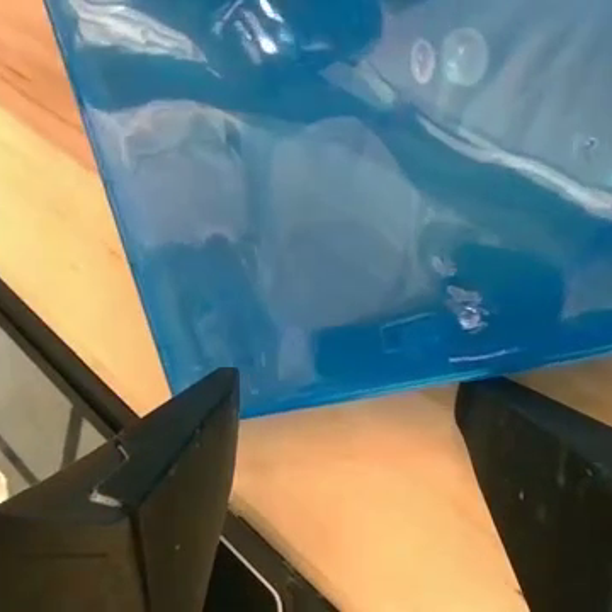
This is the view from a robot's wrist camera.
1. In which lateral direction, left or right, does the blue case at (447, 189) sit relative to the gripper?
right
